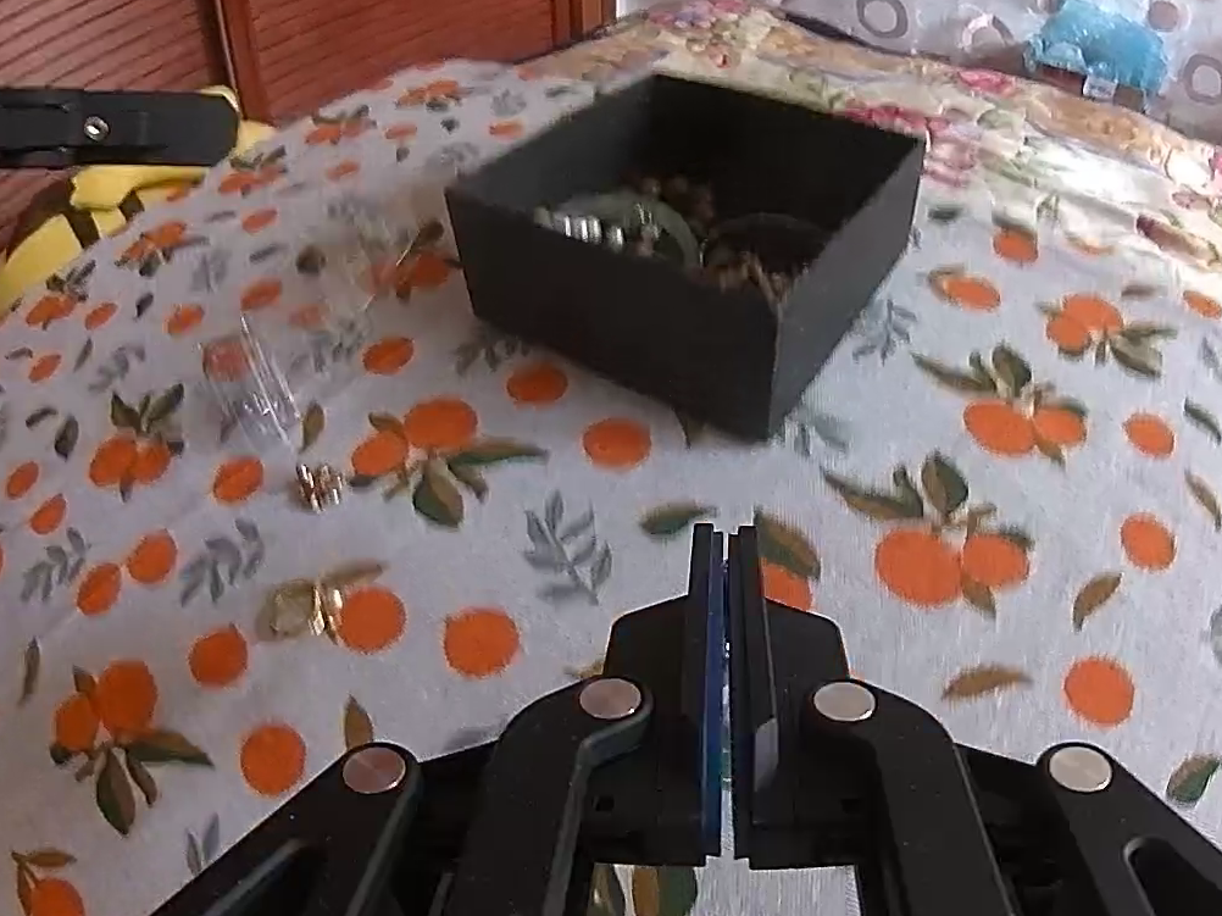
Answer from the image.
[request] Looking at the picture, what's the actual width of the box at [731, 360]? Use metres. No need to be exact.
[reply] Maybe 0.14 metres.
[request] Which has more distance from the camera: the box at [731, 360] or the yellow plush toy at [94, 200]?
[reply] The yellow plush toy is more distant.
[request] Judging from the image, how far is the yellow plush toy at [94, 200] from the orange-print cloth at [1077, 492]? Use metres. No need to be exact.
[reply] Approximately 0.76 metres.
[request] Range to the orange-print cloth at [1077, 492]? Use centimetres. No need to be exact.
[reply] I'd estimate 22 centimetres.
